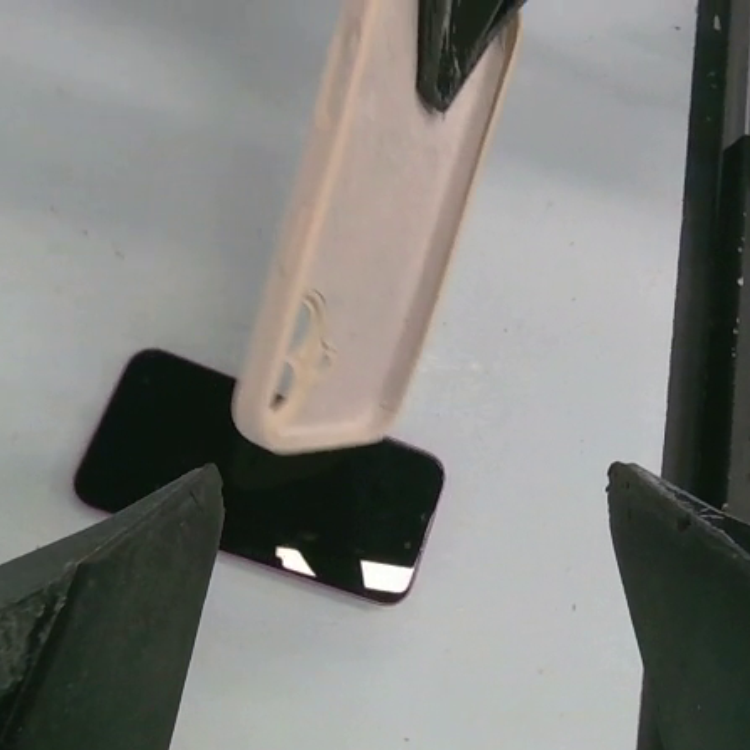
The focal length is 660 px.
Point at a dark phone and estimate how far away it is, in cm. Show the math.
Position in the image: (339, 519)
Edges: (101, 420), (427, 530)
Apparent size = √((427 - 101)² + (530 - 420)²) = 344 px
True size ≈ 14.6 cm
Depth = focal length × true size / apparent size = 660 × 14.6 / 344 = 28.0 cm
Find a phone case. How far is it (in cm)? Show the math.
Position in the image: (391, 166)
Edges: (306, 450), (415, 75)
Apparent size = √((415 - 306)² + (450 - 75)²) = 391 px
True size ≈ 11.4 cm
Depth = focal length × true size / apparent size = 660 × 11.4 / 391 = 19.2 cm
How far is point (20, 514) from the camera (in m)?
0.26
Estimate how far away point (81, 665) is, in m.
0.09
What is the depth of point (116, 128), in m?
0.30
